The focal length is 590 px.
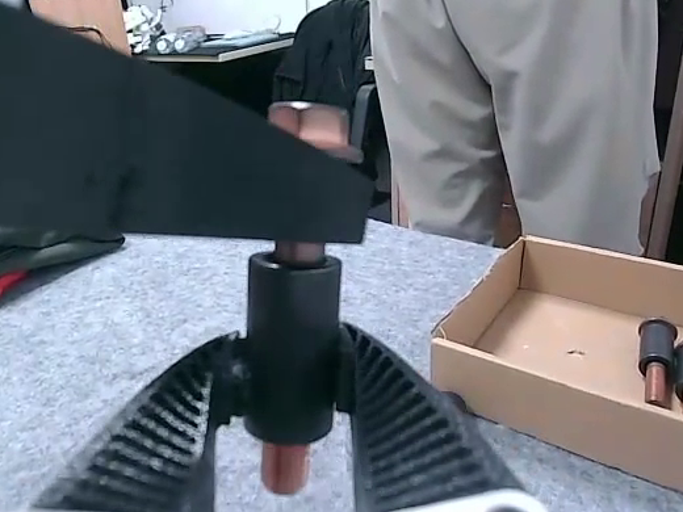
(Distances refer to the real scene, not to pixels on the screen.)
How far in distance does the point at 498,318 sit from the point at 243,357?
298 millimetres

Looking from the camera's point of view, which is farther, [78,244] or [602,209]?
[602,209]

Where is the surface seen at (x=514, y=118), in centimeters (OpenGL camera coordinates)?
(18.7, 14.9, -64.7)

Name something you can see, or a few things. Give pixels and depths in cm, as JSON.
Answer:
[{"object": "black sleeve", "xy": [293, 336], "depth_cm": 11.7}]

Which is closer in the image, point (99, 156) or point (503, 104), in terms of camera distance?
point (99, 156)

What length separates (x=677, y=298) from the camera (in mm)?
374

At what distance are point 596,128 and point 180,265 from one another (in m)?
0.440

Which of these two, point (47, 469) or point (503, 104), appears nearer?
point (47, 469)

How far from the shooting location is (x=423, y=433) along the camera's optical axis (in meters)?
0.096

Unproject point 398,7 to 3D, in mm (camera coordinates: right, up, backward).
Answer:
(65, 284, -675)

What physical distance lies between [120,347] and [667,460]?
30.6cm

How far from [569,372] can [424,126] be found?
448 mm

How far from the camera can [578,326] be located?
1.244 feet

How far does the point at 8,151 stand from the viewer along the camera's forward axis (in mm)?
75

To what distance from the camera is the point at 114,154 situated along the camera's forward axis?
0.084 metres

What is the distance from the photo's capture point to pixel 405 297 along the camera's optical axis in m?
0.402

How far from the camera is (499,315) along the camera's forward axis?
39.5 cm

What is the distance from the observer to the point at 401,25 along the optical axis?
0.682 metres
